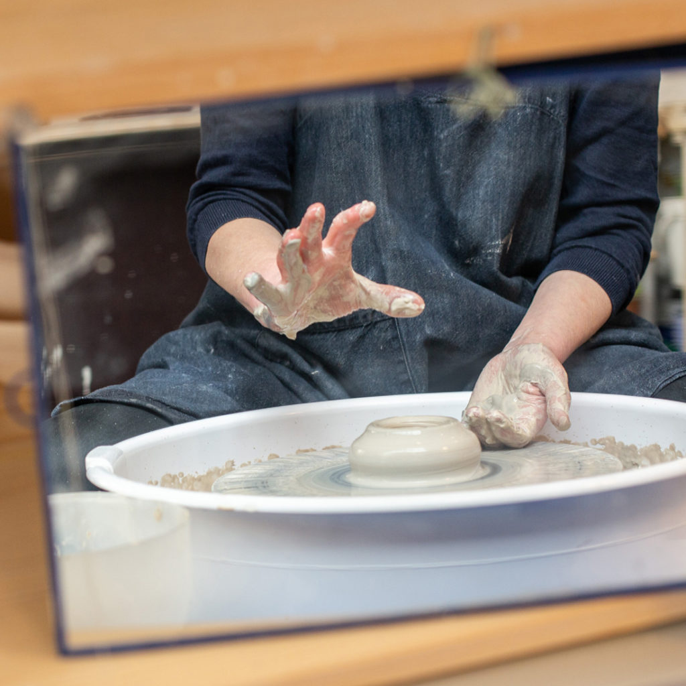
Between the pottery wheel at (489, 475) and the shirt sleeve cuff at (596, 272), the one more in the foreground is the pottery wheel.
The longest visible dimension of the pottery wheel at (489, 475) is 36.7 cm.
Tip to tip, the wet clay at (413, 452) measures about 10.9 cm.
